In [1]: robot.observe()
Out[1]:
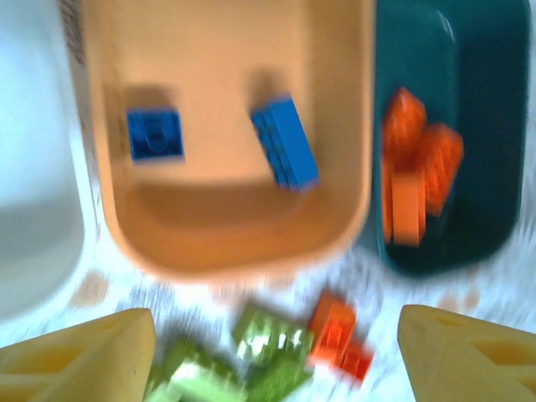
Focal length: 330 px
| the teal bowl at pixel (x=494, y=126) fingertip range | 0.312 metres |
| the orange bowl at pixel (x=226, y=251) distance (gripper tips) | 0.133 metres |
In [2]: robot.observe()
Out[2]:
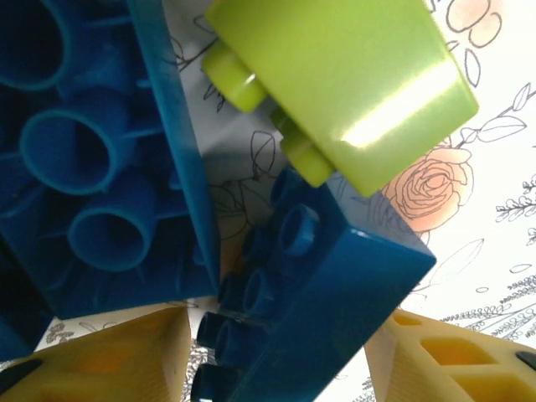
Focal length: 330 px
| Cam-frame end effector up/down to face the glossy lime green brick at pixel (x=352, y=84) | up |
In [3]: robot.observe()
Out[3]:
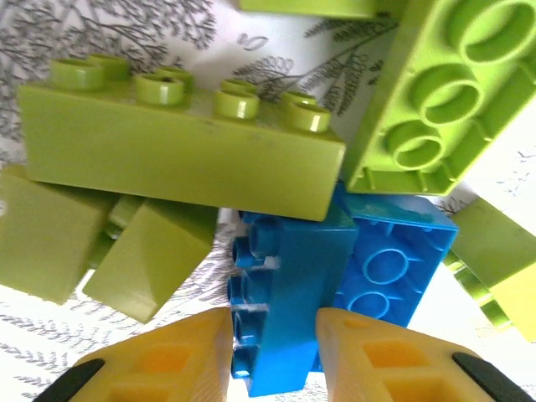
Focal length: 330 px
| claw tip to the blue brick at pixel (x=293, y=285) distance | 0.017 metres |
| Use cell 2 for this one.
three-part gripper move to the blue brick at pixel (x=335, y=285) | 0.009 metres to the right, 0.036 metres up, 0.027 metres back |
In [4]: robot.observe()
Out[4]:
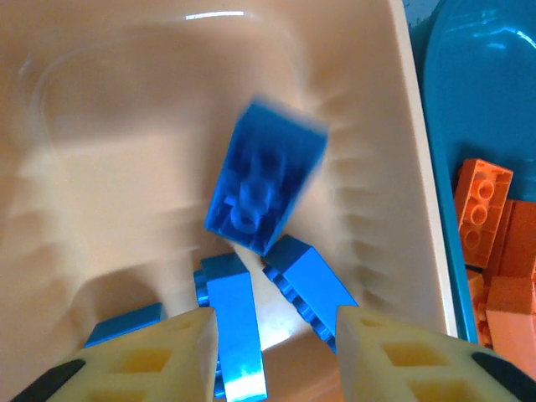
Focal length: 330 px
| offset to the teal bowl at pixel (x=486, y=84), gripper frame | 0.135 metres to the right, 0.049 metres up, 0.149 metres forward |
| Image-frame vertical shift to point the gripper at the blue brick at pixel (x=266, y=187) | up |
